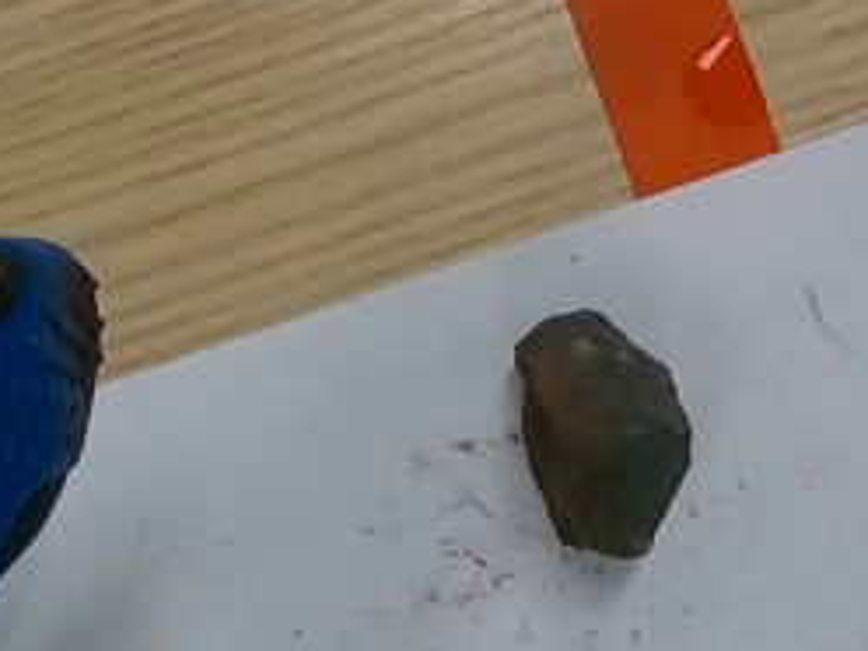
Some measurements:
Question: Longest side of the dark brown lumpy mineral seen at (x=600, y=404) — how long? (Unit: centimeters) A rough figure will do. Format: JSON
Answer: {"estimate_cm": 3}

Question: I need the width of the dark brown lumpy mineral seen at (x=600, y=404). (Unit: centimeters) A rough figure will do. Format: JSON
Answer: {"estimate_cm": 2}

